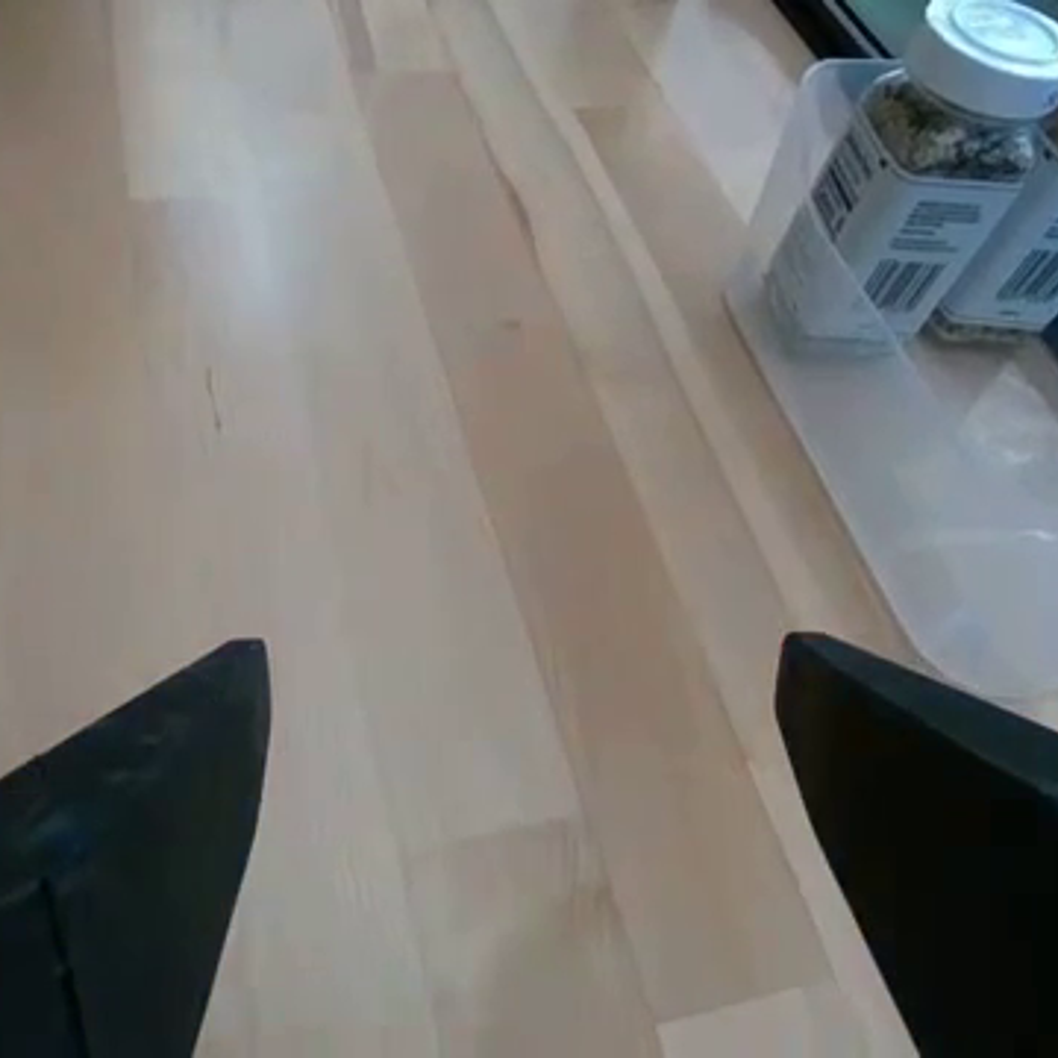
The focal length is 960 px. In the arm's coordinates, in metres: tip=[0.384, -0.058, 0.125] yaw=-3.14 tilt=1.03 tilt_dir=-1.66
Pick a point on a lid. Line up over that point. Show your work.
Lid: at (997, 57)
Where the gripper would land: (388, 975)
Offset right in the image ≈ 0.143 m
Offset up in the image ≈ 0.203 m
Image right, in the arm's axes = (cos(yaw), sin(yaw)) = (cos(-3.14), sin(-3.14)) = (-1.000, -0.002)
Image up, in the arm's axes = (-sin(yaw), cos(yaw)) = (0.002, -1.000)
Move = offset right × image right + offset up × image up = 0.143 × (-1.000, -0.002) + 0.203 × (0.002, -1.000) = (-0.143, -0.203) m
New position = tip + move = (0.384, -0.058) + (-0.143, -0.203) = (0.241, -0.261) m
Distance to move = √((-0.143)² + (-0.203)²) = 0.248 m
Lined up before the move (within 0.02 m)? 0.248 ≥ 0.02, so no
